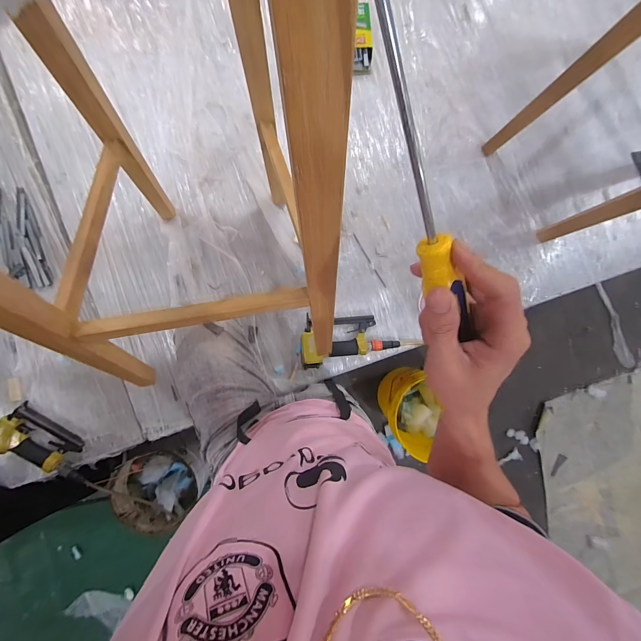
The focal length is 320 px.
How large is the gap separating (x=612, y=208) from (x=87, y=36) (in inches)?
50.63

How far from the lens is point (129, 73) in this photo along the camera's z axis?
0.789 metres

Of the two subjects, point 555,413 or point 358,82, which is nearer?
point 358,82

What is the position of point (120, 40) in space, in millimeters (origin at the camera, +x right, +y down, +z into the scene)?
(-494, -691, 782)

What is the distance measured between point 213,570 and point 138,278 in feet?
2.526

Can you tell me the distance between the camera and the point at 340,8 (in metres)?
0.156

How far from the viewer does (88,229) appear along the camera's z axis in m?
0.489

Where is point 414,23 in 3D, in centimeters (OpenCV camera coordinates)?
(23.9, -76.0, 81.5)

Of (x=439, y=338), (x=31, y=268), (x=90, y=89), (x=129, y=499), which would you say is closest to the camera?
(x=439, y=338)

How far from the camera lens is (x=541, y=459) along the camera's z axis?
4.938ft

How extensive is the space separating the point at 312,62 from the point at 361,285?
2.246 feet

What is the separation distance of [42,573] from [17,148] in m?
1.659

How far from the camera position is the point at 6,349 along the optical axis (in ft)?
2.503

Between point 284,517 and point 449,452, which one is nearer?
point 284,517

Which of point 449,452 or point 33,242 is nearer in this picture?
point 449,452

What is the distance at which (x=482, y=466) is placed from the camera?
12.52 inches

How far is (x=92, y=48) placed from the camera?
779 millimetres

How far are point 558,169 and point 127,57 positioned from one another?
1.156m

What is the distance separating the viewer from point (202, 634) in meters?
0.160

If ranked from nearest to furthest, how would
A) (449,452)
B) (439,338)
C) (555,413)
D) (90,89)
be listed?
(439,338)
(449,452)
(90,89)
(555,413)

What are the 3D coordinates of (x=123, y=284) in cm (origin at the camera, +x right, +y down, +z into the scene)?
(-49.9, -9.1, 80.0)

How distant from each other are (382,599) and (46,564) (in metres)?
1.893

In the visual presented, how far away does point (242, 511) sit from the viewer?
10.39 inches
